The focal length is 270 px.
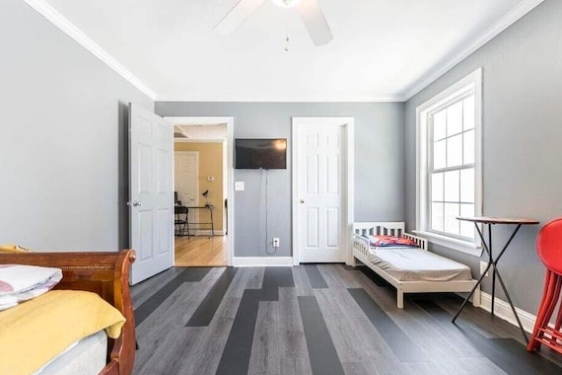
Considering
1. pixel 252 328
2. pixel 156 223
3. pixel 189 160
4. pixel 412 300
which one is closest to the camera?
pixel 252 328

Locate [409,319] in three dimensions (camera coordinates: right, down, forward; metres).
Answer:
(1.06, 1.09, 2.14)

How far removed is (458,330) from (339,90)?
2.93 m

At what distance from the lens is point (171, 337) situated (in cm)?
189

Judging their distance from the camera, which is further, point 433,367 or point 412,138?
point 412,138

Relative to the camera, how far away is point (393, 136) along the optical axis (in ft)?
12.5

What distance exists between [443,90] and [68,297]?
358 cm

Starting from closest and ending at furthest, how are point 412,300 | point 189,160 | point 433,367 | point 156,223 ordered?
point 433,367
point 412,300
point 156,223
point 189,160

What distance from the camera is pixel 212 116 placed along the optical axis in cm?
381

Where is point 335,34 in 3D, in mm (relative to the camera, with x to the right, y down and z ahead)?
(473, -1315, 2324)

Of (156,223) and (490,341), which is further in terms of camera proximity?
(156,223)

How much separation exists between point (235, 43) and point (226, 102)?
4.46 ft

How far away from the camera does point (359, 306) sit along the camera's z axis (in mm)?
2386

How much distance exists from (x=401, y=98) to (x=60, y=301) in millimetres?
4113

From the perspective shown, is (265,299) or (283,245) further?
(283,245)

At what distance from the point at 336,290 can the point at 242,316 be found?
3.54 feet

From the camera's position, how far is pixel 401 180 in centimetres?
379

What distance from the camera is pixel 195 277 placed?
327 cm

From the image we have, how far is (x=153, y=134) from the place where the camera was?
337cm

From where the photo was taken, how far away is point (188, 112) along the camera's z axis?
382 centimetres

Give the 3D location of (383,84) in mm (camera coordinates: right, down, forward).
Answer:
(1295, -1298, 3392)

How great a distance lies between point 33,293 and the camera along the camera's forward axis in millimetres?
1019

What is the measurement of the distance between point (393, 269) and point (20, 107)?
3.15m
